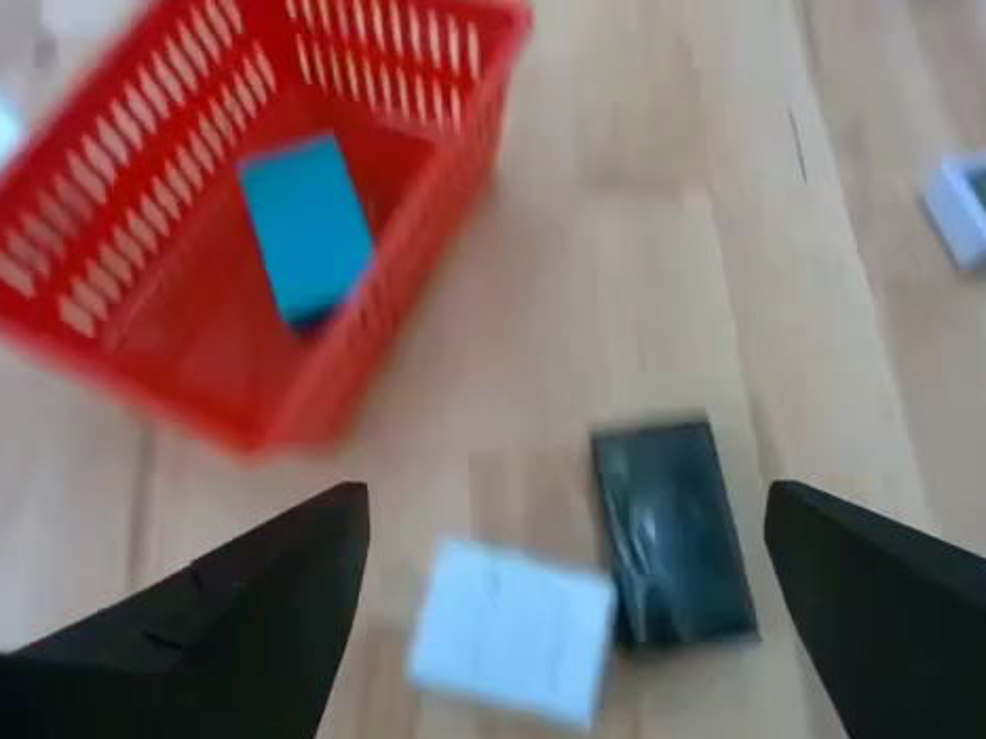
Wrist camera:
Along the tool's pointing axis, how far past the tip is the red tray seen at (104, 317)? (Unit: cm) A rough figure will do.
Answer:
The approach depth from the fingertips to the red tray seen at (104, 317) is about 12 cm.
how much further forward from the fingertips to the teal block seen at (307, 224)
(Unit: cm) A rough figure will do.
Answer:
Depth-wise, along the approach, the teal block seen at (307, 224) lies in front of the fingers by 13 cm.
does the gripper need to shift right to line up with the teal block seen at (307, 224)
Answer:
no
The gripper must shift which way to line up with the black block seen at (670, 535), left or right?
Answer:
Measured against the claw, the black block seen at (670, 535) lies right.
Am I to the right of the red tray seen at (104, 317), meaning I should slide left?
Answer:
yes
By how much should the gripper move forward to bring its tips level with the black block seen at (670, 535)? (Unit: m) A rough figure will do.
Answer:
Along where the gripper points, the separation between its tips and the black block seen at (670, 535) is 0.06 m.
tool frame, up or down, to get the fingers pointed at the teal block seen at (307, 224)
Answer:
To aim directly at the teal block seen at (307, 224), the end effector must shift, in its own frame, up.
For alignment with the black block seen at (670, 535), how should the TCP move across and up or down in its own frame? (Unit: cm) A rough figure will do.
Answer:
In the gripper's frame, pointing the fingers straight at the black block seen at (670, 535) calls for a shift of 3 cm to the right and 4 cm down.
